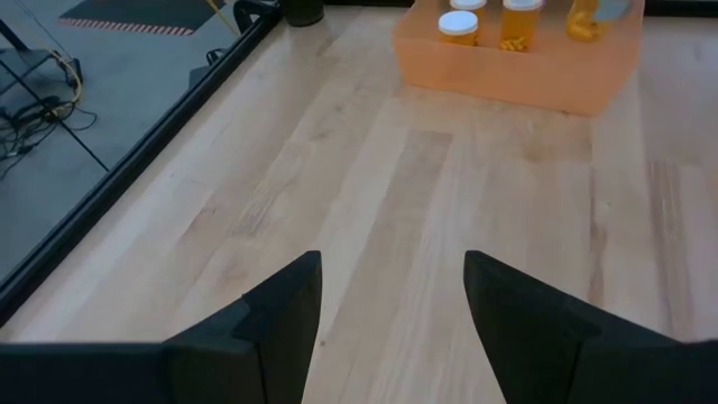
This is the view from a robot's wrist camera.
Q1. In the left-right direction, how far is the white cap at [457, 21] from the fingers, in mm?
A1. Right by 99 millimetres.

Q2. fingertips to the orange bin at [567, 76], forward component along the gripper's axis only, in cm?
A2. Around 29.4 centimetres.

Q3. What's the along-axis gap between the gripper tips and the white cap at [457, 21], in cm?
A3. Around 37.2 centimetres.

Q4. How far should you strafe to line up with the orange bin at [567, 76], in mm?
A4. Right by 198 millimetres.

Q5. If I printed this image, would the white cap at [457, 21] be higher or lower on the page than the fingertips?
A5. Higher.

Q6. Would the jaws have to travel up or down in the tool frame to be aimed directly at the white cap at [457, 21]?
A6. Up.

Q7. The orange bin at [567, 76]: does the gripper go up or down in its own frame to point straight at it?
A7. Up.

